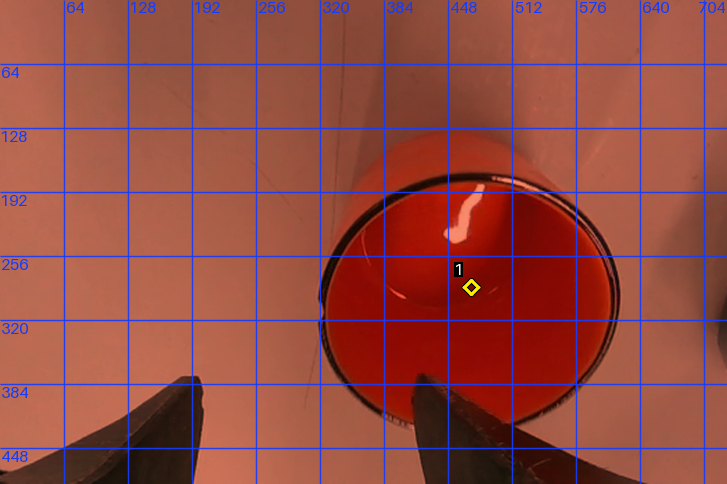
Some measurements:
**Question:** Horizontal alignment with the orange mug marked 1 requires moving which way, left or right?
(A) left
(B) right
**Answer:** B

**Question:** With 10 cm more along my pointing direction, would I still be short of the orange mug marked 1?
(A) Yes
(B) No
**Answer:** B

